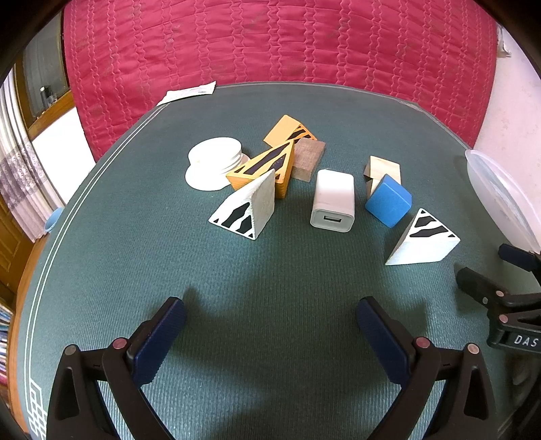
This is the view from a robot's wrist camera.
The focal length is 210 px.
[request] How far does the point at x=318, y=190 lie from the point of view of this shot? No need to be exact.
[reply] The point at x=318, y=190 sits about 0.14 m away.
[request] By what amount is the point at x=362, y=192 deeper than the point at x=187, y=392? No need to be exact.
[reply] Depth difference is 0.09 m.
[request] which of the point at x=155, y=99 and the point at x=422, y=288 does the camera see from farther away
[reply] The point at x=155, y=99.
[request] What's the camera's distance to the point at x=422, y=184? No need to be exact.
[reply] I'd estimate 0.18 m.
